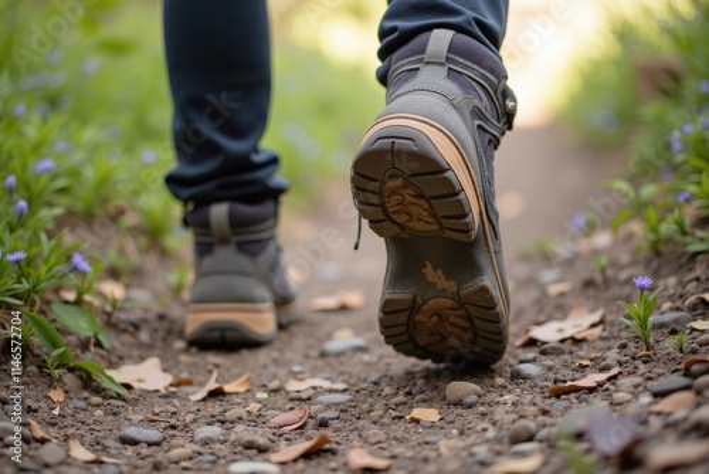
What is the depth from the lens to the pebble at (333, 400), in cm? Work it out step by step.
Edge pixels: (313, 401), (352, 397)
Real size across the line of sight: about 3.5 cm
Apparent size = sqrt((352 - 313)^2 + (401 - 397)^2) = 39 px
Focal length: about 2330 px
Distance from the camera = focal length * real size / apparent size = 2330 * 3.5 / 39 = 209.1 cm
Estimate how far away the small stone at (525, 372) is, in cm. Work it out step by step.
Edge pixels: (510, 371), (543, 371)
Real size across the line of sight: about 2.8 cm
Apparent size = 543 - 510 = 33 px
Distance from the camera = focal length * real size / apparent size = 2330 * 2.8 / 33 = 197.7 cm
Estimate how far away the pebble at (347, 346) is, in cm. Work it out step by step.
Edge pixels: (321, 349), (367, 341)
Real size across the line of sight: about 4.5 cm
Apparent size = sqrt((367 - 321)^2 + (349 - 341)^2) = 47 px
Distance from the camera = focal length * real size / apparent size = 2330 * 4.5 / 47 = 223.1 cm
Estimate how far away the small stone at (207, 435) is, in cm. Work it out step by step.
Edge pixels: (193, 437), (224, 432)
Real size across the line of sight: about 2.7 cm
Apparent size = sqrt((224 - 193)^2 + (437 - 432)^2) = 31 px
Distance from the camera = focal length * real size / apparent size = 2330 * 2.7 / 31 = 202.9 cm
